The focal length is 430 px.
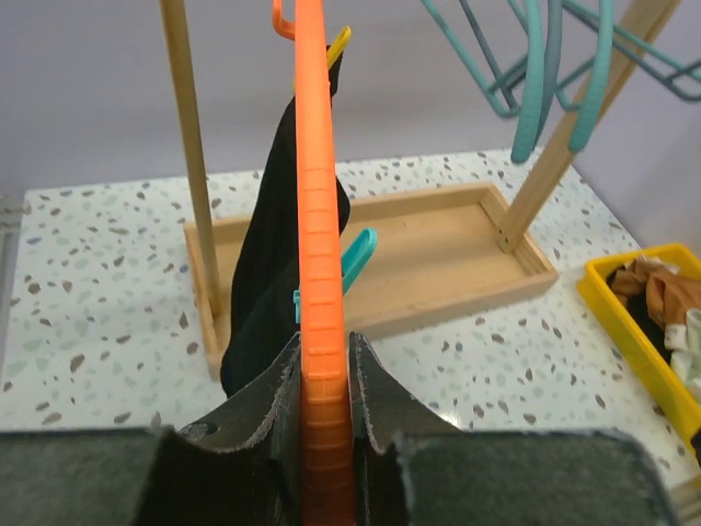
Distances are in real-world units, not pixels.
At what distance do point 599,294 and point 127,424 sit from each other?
0.732 m

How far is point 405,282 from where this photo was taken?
0.706 m

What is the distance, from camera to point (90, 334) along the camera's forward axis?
0.566 meters

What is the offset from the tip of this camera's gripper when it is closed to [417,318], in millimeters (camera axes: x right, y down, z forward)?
(97, 52, 483)

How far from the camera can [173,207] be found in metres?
0.719

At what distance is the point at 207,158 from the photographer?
2.473 ft

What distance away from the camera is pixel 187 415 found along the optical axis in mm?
529

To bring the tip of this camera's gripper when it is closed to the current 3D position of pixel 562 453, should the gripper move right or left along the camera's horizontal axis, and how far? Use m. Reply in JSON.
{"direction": "right", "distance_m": 0.024}

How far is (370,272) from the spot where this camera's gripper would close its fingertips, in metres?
0.558

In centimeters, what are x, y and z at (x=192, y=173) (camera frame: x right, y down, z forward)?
(-15.9, -8.9, 41.0)

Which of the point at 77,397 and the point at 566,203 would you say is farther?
the point at 566,203

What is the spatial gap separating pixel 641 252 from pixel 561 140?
309 millimetres

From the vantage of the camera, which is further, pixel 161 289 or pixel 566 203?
pixel 566 203

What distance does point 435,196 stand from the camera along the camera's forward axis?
78.9 centimetres

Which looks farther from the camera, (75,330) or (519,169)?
(519,169)

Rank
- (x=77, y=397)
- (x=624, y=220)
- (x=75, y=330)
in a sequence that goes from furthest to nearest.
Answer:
(x=624, y=220)
(x=75, y=330)
(x=77, y=397)

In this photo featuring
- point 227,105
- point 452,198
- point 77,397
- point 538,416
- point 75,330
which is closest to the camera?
point 77,397

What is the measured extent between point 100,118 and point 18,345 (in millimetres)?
341

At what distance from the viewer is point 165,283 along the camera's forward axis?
0.633m

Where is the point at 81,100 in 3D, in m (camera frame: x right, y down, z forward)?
(-0.397, -0.239, 0.607)

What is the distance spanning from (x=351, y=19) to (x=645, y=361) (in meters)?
0.695

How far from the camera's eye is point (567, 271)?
2.617 ft

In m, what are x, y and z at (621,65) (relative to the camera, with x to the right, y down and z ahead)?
(0.321, -0.244, 0.512)

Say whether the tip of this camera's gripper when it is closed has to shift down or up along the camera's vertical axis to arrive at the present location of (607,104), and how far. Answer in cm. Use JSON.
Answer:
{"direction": "up", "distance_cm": 23.7}

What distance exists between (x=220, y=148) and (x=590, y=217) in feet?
2.506

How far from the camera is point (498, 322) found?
69.8 centimetres

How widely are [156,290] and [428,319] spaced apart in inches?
16.02
